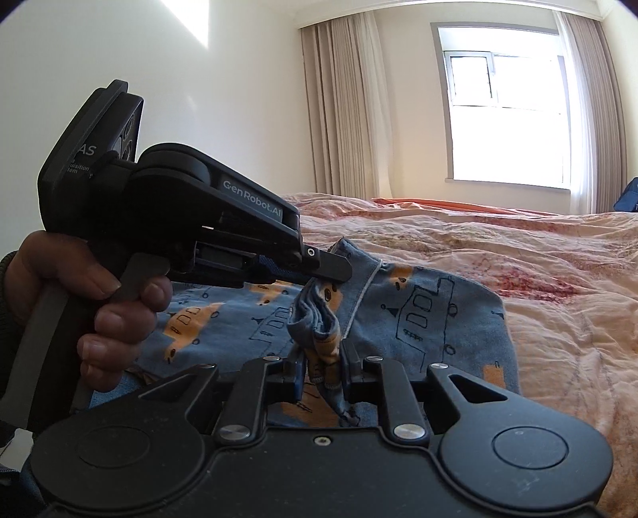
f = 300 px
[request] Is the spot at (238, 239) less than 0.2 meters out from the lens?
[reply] yes
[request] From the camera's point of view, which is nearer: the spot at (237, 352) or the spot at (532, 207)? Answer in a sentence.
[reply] Of the two, the spot at (237, 352) and the spot at (532, 207), the one nearest the camera is the spot at (237, 352).
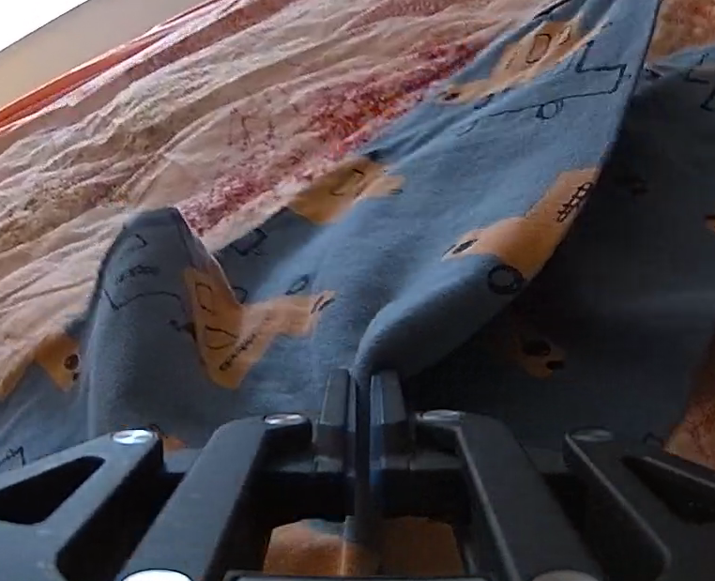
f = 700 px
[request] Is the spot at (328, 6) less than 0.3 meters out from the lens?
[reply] no
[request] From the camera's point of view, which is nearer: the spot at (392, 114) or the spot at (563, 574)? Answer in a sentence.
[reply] Of the two, the spot at (392, 114) and the spot at (563, 574), the one nearest the camera is the spot at (563, 574).
